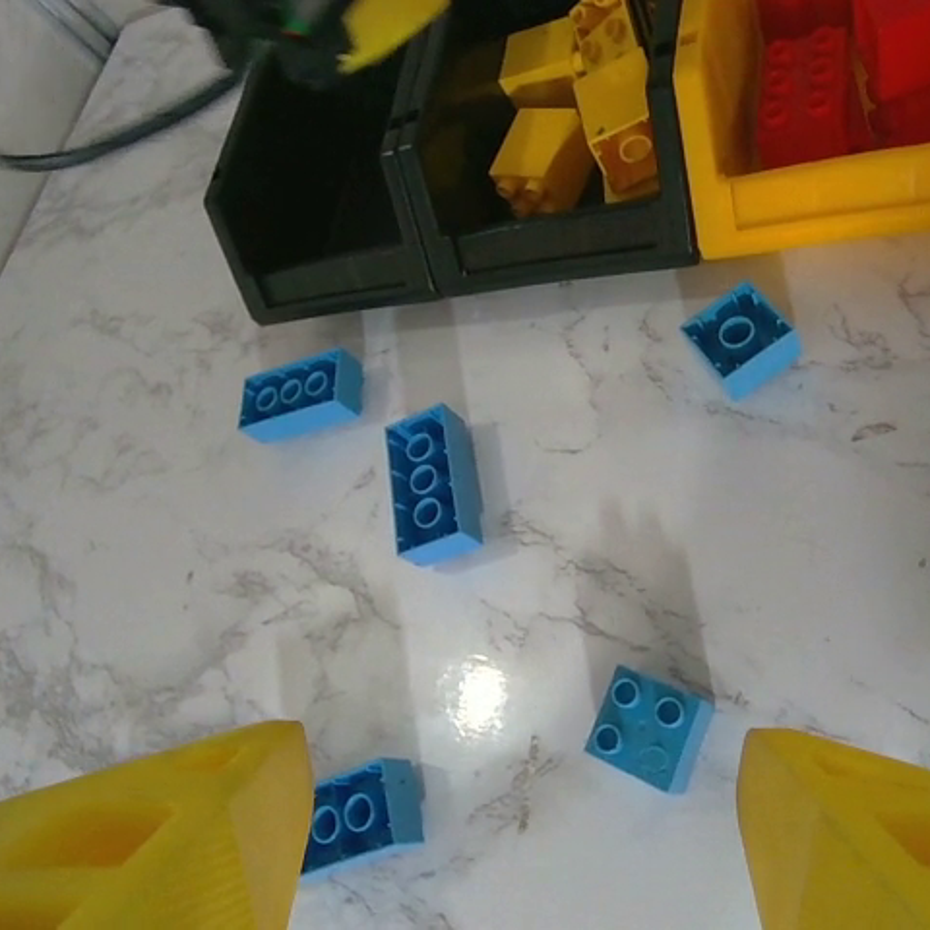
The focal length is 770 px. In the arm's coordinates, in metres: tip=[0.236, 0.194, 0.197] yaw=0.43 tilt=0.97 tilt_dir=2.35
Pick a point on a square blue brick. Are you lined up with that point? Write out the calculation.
Square blue brick: at (648, 729)
Spot straight below the gripper: (784, 813)
Gap right in the picture ≈ -0.037 m
Gap up in the picture ≈ 0.025 m
Picture right, in the arm's axes = (cos(yaw), sin(yaw)) = (cos(0.43), sin(0.43)) = (0.909, 0.417)
Picture up, in the arm's axes = (-sin(yaw), cos(yaw)) = (-0.417, 0.909)
Move = gap right × picture right + gap up × picture up = -0.037 × (0.909, 0.417) + 0.025 × (-0.417, 0.909) = (-0.044, 0.007) m
New position = tip + move = (0.236, 0.194) + (-0.044, 0.007) = (0.192, 0.201) m
Distance to move = √((-0.044)² + 0.007²) = 0.045 m
Lined up (within 0.02 m)? 0.045 ≥ 0.02, so no
